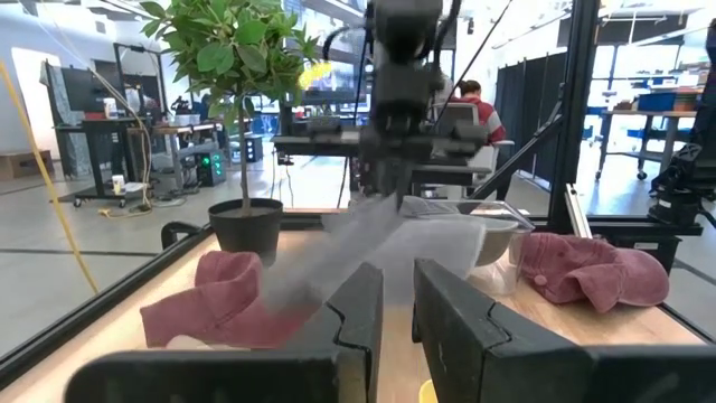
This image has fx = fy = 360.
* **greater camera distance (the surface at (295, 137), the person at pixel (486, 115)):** the person at pixel (486, 115)
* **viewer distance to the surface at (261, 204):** 0.65 m
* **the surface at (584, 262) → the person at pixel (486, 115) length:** 2.72 m
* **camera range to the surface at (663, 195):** 0.75 m
